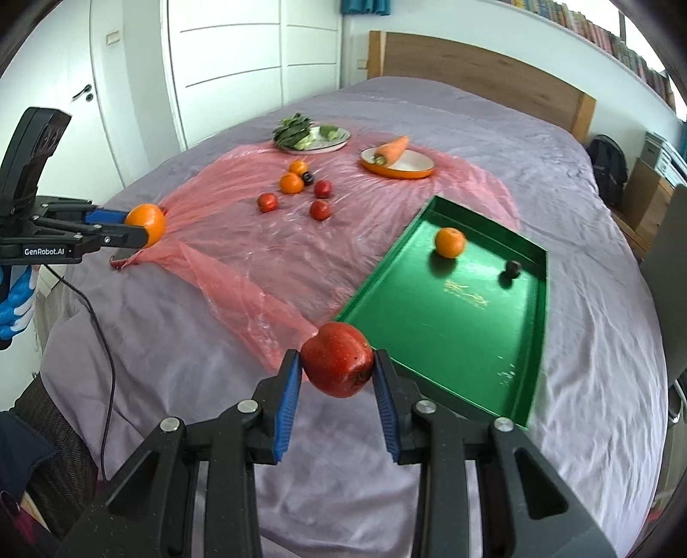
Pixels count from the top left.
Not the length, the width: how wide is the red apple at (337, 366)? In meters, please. Roughly 0.031 m.
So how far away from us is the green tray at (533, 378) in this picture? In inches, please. Roughly 8.3 in.
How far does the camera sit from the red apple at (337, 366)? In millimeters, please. Roughly 105 mm.
